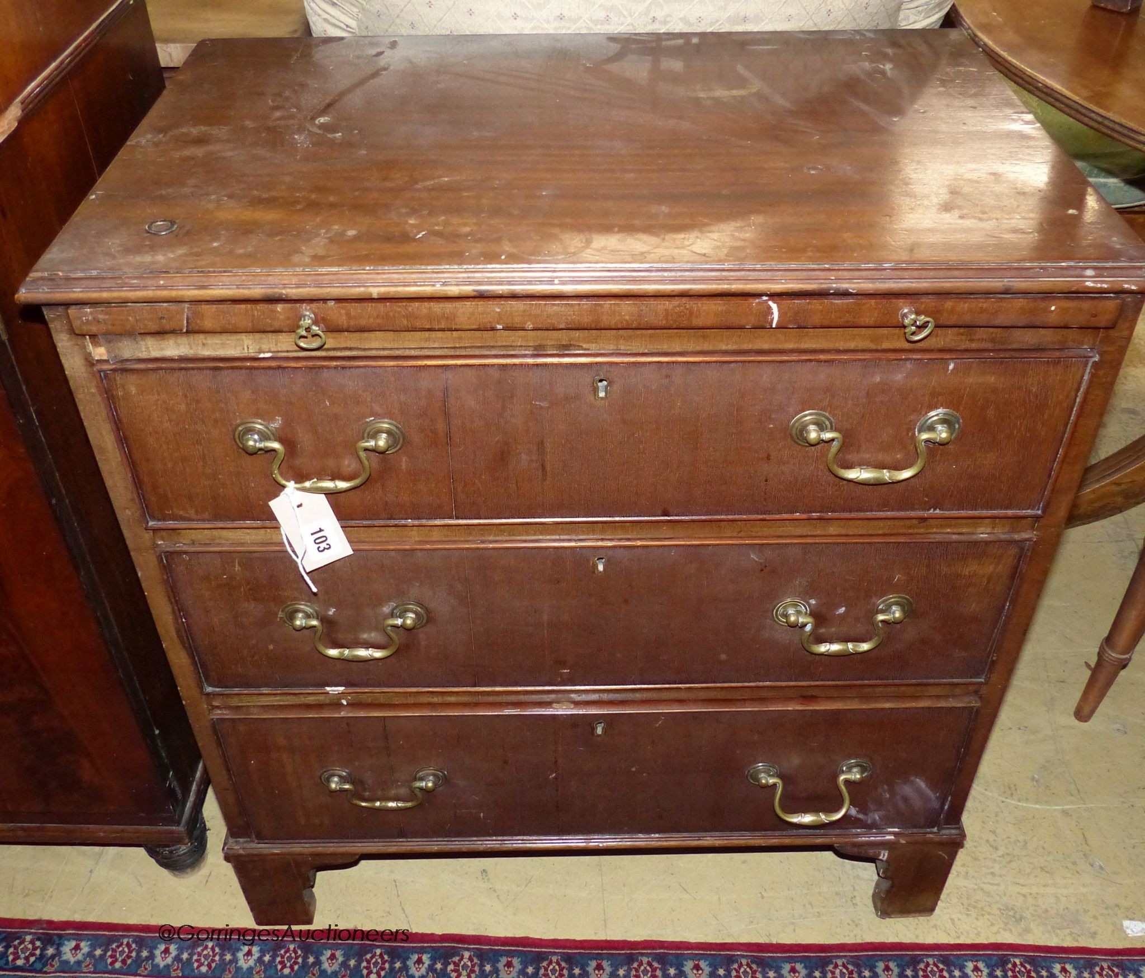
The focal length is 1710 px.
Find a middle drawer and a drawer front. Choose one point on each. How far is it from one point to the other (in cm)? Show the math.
Middle drawer: at (598, 615), depth ≈ 136.2 cm
Drawer front: at (600, 439), depth ≈ 125.6 cm
Difference across the image ≈ 13.8 cm
Depth difference = 136.2 − 125.6 = 10.6 cm
Distance = √(difference across the image² + depth difference²) = √(13.8² + 10.6²) = 17.4 cm
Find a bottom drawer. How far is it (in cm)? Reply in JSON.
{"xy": [588, 770], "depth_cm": 147.0}
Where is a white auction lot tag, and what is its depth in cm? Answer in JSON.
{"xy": [309, 529], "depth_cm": 127.9}
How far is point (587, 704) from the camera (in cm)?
142.1
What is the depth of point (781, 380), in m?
1.229
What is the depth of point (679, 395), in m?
1.236
